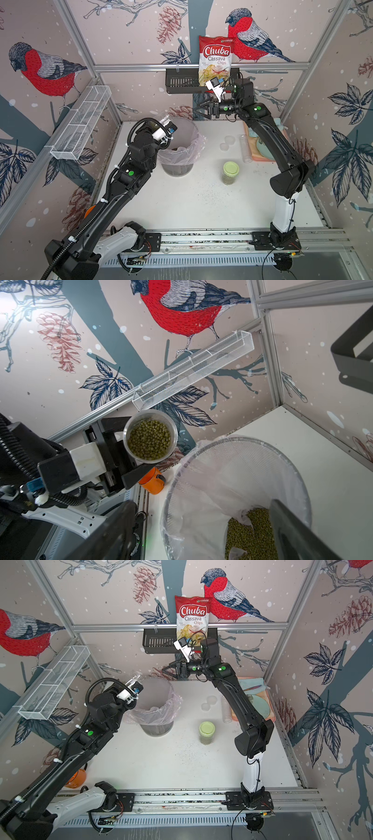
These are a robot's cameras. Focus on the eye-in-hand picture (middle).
Operator: Euclidean distance, fingertips → the open jar at [150, 437]?
Robot: approx. 0.118m
